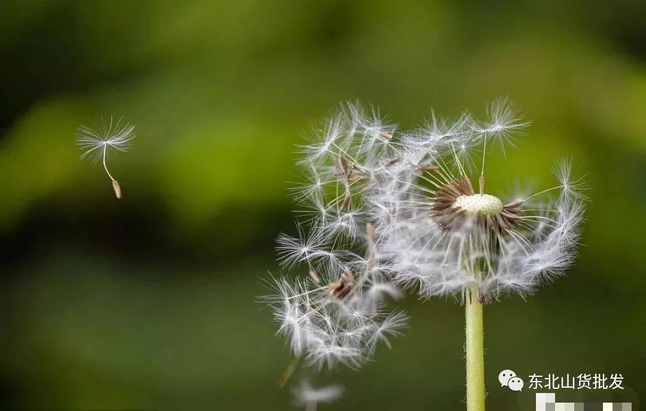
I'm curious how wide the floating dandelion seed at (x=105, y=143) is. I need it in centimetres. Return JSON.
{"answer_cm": 1.2}
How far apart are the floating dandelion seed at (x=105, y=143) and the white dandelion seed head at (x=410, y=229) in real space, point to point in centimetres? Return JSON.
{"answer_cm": 7.0}
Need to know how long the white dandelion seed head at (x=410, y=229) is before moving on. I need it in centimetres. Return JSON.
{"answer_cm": 5.4}
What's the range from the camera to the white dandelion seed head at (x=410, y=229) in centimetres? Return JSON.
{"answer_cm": 14.7}
